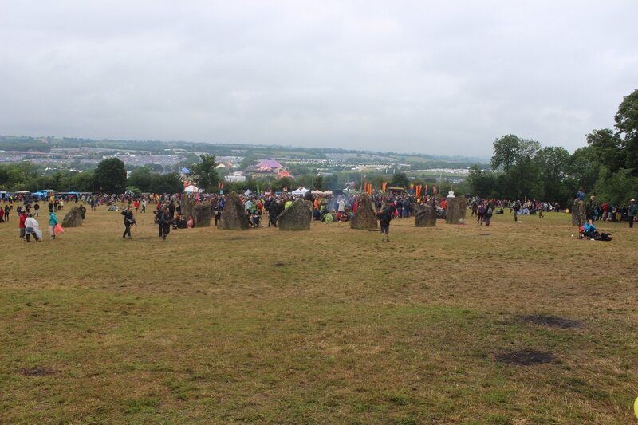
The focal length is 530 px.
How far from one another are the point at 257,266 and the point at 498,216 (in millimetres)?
33911

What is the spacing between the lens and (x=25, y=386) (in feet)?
24.1

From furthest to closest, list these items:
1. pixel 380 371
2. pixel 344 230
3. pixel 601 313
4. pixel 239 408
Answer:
pixel 344 230
pixel 601 313
pixel 380 371
pixel 239 408

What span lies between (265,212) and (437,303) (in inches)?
1411

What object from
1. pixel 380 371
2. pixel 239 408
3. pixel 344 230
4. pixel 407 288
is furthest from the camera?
pixel 344 230

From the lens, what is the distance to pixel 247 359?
339 inches

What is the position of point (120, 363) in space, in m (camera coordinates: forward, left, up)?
(8.38, 3.15, -2.39)

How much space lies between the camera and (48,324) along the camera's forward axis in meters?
10.6

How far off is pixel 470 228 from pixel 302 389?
25650 mm

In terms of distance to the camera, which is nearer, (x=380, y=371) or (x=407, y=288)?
(x=380, y=371)

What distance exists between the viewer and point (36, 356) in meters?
8.65

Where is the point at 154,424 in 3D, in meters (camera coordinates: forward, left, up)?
(6.20, 1.93, -2.49)

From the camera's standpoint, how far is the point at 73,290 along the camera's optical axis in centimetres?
1413

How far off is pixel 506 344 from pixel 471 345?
0.64m

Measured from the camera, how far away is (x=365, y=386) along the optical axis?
739 cm

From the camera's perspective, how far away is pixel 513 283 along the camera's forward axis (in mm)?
14891

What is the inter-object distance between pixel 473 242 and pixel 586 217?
16.4 m

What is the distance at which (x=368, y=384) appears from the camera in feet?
24.5

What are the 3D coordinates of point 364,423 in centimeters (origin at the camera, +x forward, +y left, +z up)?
(623, -53, -249)

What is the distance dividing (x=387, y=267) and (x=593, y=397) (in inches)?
417

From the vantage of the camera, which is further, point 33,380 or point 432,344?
point 432,344

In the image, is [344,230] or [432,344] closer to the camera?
[432,344]

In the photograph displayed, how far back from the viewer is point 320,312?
12.0 meters
